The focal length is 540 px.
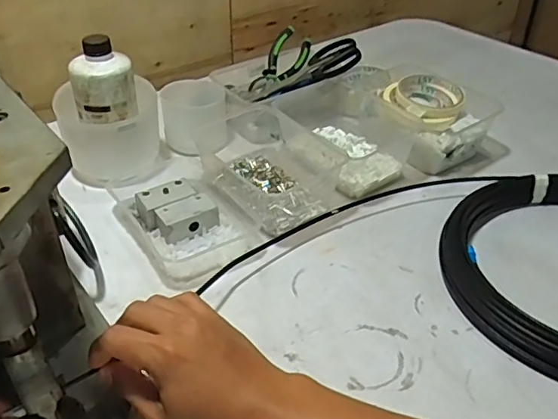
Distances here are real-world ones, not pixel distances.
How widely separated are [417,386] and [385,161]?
314 mm

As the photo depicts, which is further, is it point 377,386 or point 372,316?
point 372,316

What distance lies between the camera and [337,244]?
59.6 centimetres

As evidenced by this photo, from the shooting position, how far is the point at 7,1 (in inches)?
30.84

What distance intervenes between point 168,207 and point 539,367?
0.38m

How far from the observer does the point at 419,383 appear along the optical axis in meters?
0.45

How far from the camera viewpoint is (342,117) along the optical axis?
0.80 metres

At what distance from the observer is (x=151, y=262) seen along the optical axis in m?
0.56

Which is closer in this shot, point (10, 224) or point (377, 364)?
point (10, 224)

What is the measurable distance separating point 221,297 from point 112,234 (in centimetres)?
15.8

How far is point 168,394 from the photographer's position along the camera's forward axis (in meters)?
0.35

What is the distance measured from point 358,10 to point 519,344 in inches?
37.64

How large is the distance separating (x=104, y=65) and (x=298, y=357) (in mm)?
384

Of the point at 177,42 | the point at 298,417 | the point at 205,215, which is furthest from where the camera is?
the point at 177,42

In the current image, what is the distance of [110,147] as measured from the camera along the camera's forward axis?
67.0cm

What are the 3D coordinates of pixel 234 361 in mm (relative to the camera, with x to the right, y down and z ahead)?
(-30, 103, 368)

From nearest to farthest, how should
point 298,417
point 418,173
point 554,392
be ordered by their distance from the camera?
point 298,417
point 554,392
point 418,173

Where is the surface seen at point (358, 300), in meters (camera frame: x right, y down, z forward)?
(0.076, 0.087, 0.525)

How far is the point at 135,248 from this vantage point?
58.1 cm

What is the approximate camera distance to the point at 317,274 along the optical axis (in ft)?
1.82

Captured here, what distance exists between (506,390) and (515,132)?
17.71 inches

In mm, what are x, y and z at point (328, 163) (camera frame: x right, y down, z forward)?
(59, -54, 647)

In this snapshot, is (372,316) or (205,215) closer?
(372,316)
